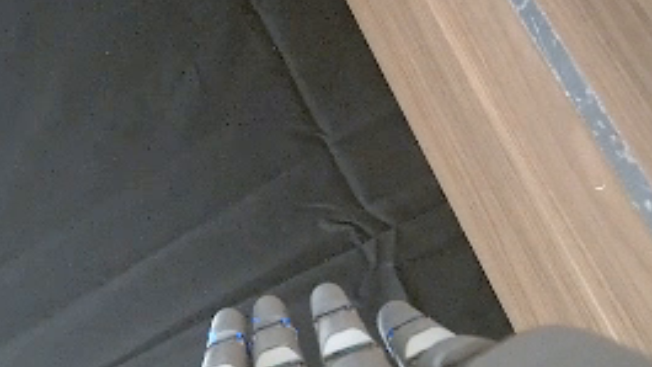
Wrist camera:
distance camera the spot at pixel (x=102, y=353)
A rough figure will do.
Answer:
about 55 centimetres
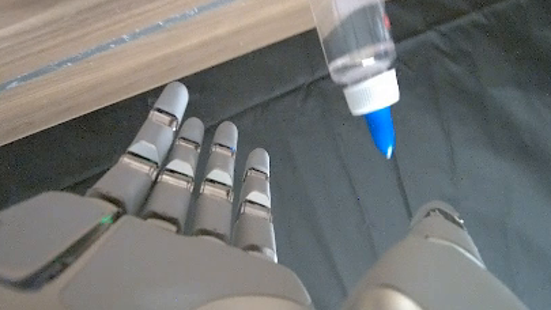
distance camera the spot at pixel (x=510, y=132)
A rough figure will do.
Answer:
about 63 centimetres
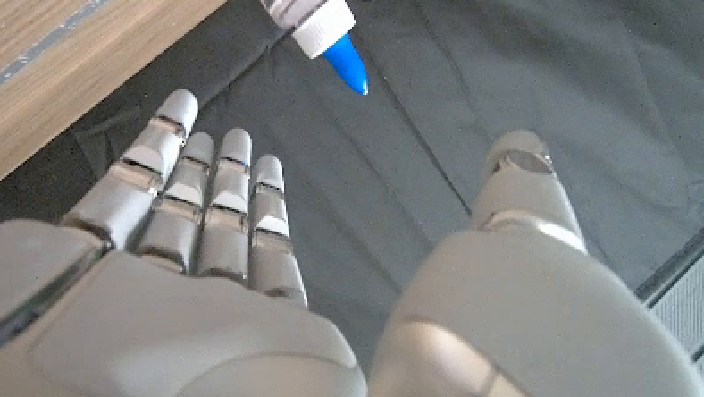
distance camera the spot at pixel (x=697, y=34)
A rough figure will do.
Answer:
about 84 centimetres
